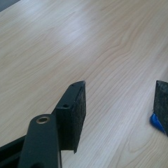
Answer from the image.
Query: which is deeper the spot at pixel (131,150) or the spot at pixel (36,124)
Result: the spot at pixel (131,150)
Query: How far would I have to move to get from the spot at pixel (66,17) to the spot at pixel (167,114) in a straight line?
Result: 34.2cm
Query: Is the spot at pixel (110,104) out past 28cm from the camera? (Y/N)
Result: N
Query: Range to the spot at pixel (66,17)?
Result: 36.3cm
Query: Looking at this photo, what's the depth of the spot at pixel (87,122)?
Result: 21.4cm
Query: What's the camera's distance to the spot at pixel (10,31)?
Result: 37.3cm
